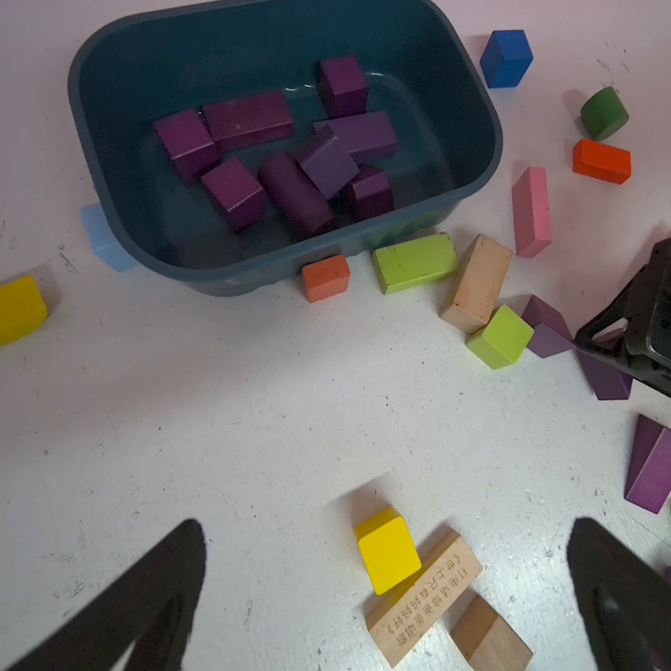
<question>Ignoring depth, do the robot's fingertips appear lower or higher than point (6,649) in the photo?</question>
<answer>higher</answer>
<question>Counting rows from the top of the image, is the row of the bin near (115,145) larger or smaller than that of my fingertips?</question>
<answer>smaller</answer>
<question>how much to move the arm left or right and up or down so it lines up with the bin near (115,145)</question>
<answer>0.164 m to the left, 0.079 m up</answer>
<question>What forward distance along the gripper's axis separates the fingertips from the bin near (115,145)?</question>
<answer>0.189 m</answer>
